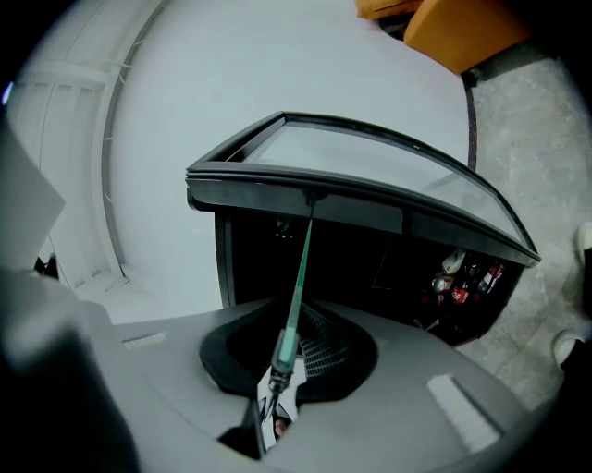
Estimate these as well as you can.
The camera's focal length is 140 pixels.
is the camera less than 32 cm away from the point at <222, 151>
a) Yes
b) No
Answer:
a
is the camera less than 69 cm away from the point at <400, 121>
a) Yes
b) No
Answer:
a
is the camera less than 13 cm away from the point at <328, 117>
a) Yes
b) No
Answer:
b
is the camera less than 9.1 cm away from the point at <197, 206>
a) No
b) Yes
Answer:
a
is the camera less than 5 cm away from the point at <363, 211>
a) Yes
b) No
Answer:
b
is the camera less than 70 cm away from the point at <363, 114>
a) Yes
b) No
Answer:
a
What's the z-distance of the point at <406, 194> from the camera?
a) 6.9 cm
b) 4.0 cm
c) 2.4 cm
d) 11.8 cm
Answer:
d
